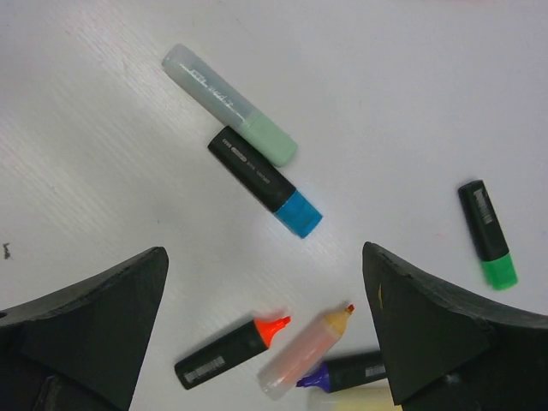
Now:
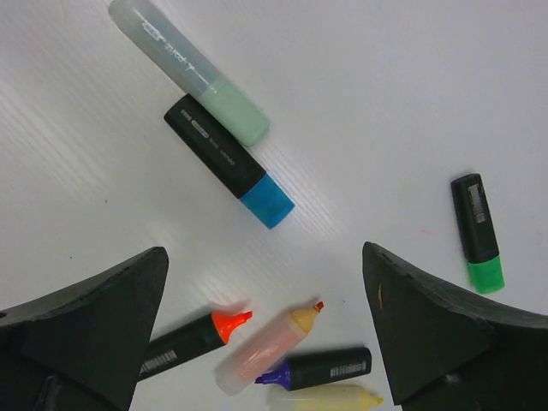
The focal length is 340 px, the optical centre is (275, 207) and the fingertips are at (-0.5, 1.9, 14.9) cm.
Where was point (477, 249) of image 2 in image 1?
[488, 248]
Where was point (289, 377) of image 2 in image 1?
[328, 379]
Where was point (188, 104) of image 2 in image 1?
[228, 134]
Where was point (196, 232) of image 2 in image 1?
[237, 245]
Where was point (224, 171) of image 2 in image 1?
[261, 189]
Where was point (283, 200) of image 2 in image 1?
[312, 212]
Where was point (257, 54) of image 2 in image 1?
[282, 89]
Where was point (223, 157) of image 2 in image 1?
[260, 177]
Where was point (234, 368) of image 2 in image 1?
[276, 372]
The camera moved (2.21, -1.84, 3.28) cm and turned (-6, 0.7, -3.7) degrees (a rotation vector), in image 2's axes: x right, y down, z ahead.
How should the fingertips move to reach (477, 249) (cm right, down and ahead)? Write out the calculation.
Match in image 1: (488, 248)
Lens distortion: small
With the camera's turn undone = (488, 248) rotated by (6, -0.7, 3.7) degrees = (478, 225)
Shift in y = 225 - 249 = -24 px
Pixels from centre = 225 - 207 = 18 px
Depth = (focal length · move down - pixels from centre · move ahead) / shift = (340 · (-1.84) - 18 · 3.28) / (-24) = (-625.6 - 59.04) / (-24) = -684.64 / (-24) = 28.5 cm
Right of the camera ≈ 17.1 cm
Down from the camera ≈ 3.6 cm
From the fingertips = (right, down, depth) - fingertips = (17.1, 3.6, 28.5) - (-0.5, 1.9, 14.9) = (17.6, 1.7, 13.6) cm
Between the fingers? no
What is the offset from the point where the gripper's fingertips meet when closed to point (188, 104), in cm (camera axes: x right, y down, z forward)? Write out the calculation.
Match in image 1: (228, 134)
Lens distortion: small
With the camera's turn undone = (228, 134) rotated by (6, -0.7, 3.7) degrees = (228, 92)
Shift in x = 228 - 188 = 40 px
Pixels from centre = 228 - 275 = -47 px
Depth = (focal length · move right - pixels from centre · move ahead) / shift = (340 · 2.21 - (-47) · 3.28) / 40 = (751.4 - (-154.16)) / 40 = 905.56 / 40 = 22.6 cm
Right of the camera = (x - centre x) · depth / focal length = (188 - 275) · 22.6 / 340 = -5.8 cm
Down from the camera = (y - centre y) · depth / focal length = (104 - 207) · 22.6 / 340 = -6.8 cm
From the fingertips = (right, down, depth) - fingertips = (-5.8, -6.8, 22.6) - (-0.5, 1.9, 14.9) = (-5.3, -8.7, 7.7) cm
Between the fingers? no
